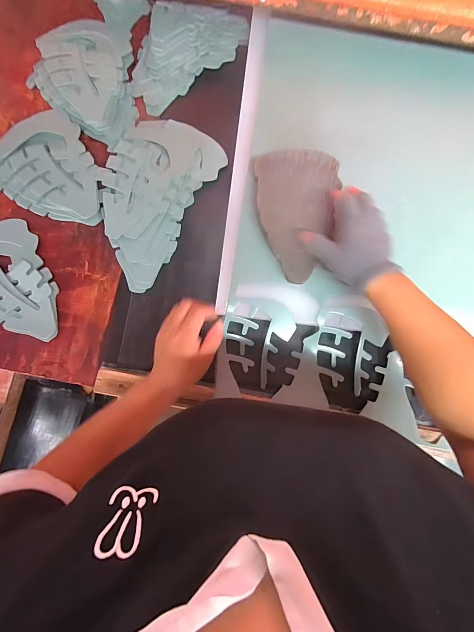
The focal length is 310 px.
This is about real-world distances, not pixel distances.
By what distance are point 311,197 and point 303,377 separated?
25.8 centimetres

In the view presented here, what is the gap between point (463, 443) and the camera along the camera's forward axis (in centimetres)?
29.4

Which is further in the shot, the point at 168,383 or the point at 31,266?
the point at 31,266

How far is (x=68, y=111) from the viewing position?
0.495 meters

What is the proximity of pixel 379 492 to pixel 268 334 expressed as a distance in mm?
263

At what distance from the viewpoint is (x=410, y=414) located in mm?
429

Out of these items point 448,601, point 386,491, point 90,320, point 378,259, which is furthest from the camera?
point 90,320

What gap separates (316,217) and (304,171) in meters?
0.081

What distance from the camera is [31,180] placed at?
47.9 centimetres

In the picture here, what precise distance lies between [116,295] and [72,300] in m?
0.067

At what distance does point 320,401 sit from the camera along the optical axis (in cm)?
43.1

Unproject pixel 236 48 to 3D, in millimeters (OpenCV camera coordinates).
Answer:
(0, -452, 525)

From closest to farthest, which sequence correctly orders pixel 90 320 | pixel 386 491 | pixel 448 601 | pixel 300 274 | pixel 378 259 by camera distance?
1. pixel 448 601
2. pixel 386 491
3. pixel 378 259
4. pixel 300 274
5. pixel 90 320

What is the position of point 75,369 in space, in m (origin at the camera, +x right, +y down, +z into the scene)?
(-0.237, 0.078, 0.457)

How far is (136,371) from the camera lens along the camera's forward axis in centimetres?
45.5

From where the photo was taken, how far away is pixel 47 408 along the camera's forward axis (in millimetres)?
1070

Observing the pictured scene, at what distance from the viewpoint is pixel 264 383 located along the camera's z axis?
0.445m

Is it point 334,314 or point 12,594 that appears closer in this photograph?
point 12,594

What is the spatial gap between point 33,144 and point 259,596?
61.8 centimetres

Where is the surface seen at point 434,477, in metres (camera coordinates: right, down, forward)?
(0.140, 0.114, 0.220)

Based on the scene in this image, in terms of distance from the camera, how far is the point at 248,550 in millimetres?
162

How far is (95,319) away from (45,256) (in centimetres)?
12.7

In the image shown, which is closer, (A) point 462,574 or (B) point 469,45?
(A) point 462,574
